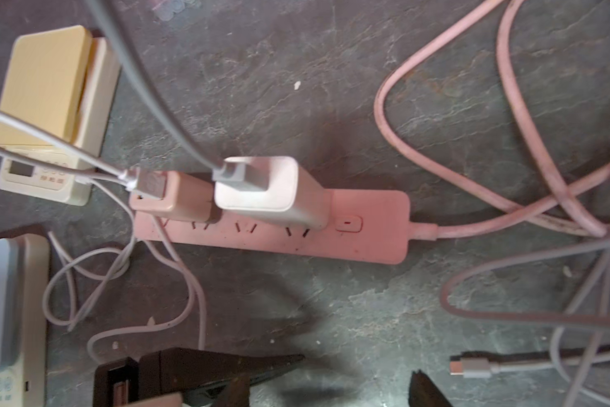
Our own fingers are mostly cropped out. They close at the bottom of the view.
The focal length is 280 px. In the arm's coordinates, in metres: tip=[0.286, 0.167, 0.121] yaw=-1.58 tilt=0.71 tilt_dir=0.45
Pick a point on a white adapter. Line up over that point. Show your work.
White adapter: pixel (292, 202)
Going straight down, the gripper lands at: (381, 335)
Error right in the picture ≈ -0.025 m
Error up in the picture ≈ 0.070 m
Picture right, in the arm's axes = (cos(yaw), sin(yaw)) = (cos(-1.58), sin(-1.58)) = (-0.009, -1.000)
Picture up, in the arm's axes = (-sin(yaw), cos(yaw)) = (1.000, -0.009)
Move = error right · picture right + error up · picture up = -0.025 · (-0.009, -1.000) + 0.070 · (1.000, -0.009) = (0.070, 0.024) m
New position = tip + move = (0.286, 0.167) + (0.070, 0.024) = (0.356, 0.191) m
Distance to move = √(0.070² + 0.024²) = 0.074 m
Lined up before the move (within 0.02 m)? 0.074 ≥ 0.02, so no
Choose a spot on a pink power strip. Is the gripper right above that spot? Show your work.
Pink power strip: pixel (370, 230)
Going straight down, the gripper lands at: (381, 335)
Error right in the picture ≈ -0.001 m
Error up in the picture ≈ 0.066 m
Picture right, in the arm's axes = (cos(yaw), sin(yaw)) = (cos(-1.58), sin(-1.58)) = (-0.009, -1.000)
Picture up, in the arm's axes = (-sin(yaw), cos(yaw)) = (1.000, -0.009)
Move = error right · picture right + error up · picture up = -0.001 · (-0.009, -1.000) + 0.066 · (1.000, -0.009) = (0.066, 0.000) m
New position = tip + move = (0.286, 0.167) + (0.066, 0.000) = (0.352, 0.167) m
Distance to move = √(0.066² + 0.000²) = 0.066 m
Lined up (within 0.02 m)? 0.066 ≥ 0.02, so no
